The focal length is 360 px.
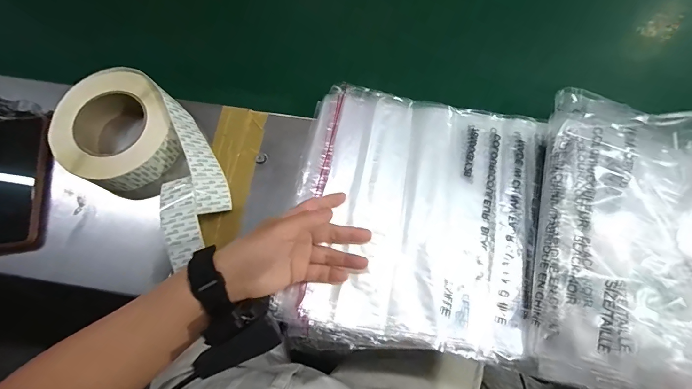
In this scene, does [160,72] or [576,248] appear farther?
[160,72]

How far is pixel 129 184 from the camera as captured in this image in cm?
41.0

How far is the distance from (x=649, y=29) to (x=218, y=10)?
861 mm

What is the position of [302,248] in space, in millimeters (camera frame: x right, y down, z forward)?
(-45, 56, 371)

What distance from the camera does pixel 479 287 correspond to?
1.245 feet

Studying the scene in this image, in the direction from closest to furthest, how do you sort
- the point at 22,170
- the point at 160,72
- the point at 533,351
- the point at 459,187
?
the point at 533,351
the point at 459,187
the point at 22,170
the point at 160,72

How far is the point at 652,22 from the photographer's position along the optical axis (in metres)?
0.683

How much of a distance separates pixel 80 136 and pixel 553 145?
1.774 ft

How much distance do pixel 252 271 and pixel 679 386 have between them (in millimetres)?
407

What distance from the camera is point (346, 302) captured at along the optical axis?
1.242ft

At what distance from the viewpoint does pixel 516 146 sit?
17.00 inches

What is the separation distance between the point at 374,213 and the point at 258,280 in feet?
0.484

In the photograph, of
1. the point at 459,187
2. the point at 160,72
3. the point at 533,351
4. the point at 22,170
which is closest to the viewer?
the point at 533,351

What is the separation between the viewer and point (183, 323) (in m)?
0.313

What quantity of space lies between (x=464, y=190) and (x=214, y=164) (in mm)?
288

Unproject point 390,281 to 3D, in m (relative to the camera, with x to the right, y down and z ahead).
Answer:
(0.047, 0.092, 0.381)

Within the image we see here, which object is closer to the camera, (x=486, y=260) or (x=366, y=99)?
(x=486, y=260)

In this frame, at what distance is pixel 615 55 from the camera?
28.76 inches

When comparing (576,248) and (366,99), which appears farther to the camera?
(366,99)

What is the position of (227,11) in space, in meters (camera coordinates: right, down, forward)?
(-0.258, -0.399, 0.788)

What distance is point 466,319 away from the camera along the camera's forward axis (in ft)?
1.202

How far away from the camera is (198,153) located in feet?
1.321

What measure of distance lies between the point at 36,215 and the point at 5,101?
17.4cm
